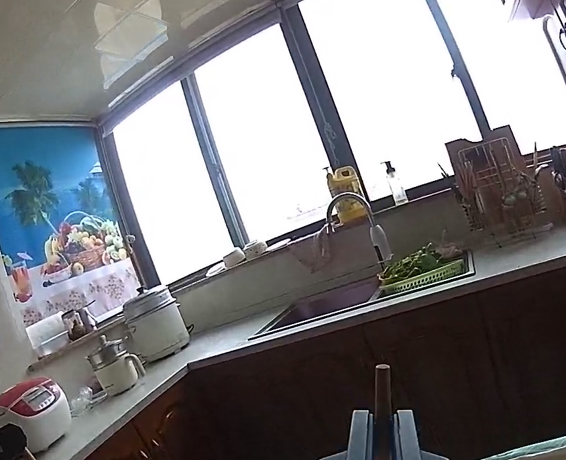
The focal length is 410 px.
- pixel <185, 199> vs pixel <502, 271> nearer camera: pixel <502, 271>
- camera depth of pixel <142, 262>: 2.43m
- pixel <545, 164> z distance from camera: 1.25m
